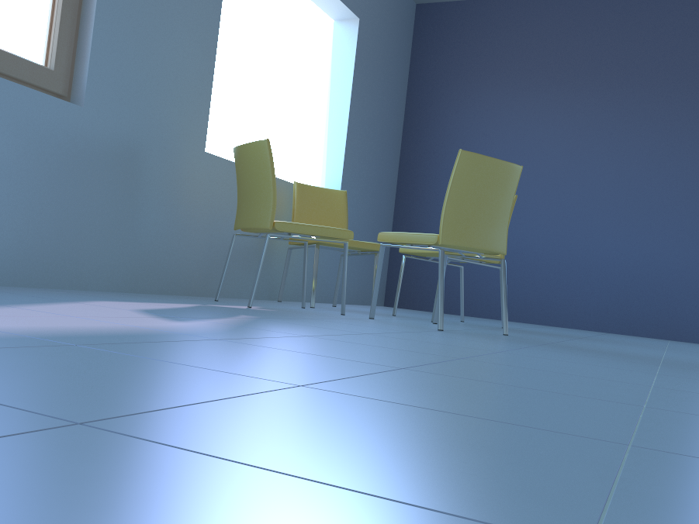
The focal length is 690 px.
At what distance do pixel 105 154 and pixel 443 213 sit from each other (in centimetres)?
139

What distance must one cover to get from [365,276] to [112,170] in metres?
2.63

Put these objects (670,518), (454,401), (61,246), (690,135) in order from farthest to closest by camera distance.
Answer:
(690,135) → (61,246) → (454,401) → (670,518)

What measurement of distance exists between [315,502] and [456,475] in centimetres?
14

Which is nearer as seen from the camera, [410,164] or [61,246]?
[61,246]

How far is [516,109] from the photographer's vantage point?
5.22 metres

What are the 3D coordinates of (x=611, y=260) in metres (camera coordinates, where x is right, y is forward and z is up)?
(1.86, 4.84, 0.01)

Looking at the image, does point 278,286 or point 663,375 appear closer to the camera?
point 663,375

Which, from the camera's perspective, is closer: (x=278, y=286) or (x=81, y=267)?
(x=81, y=267)

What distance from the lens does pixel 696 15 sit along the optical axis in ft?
15.5

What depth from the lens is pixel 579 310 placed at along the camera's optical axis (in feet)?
16.1

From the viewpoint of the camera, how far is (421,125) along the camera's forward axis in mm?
5550

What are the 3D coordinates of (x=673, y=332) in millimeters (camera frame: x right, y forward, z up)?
(2208, 4626, -478)

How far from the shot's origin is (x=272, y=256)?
4.01m

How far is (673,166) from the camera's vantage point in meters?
4.71

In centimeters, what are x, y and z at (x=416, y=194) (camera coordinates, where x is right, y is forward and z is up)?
(54, 552, 55)

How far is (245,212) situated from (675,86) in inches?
133

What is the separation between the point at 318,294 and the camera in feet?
14.9

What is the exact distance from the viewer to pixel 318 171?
4806 millimetres

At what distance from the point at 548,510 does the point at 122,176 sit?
2754mm

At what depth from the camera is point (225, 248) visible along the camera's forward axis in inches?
142

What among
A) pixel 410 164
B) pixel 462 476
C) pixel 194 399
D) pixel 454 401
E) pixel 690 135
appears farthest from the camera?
pixel 410 164

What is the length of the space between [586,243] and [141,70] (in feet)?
10.9
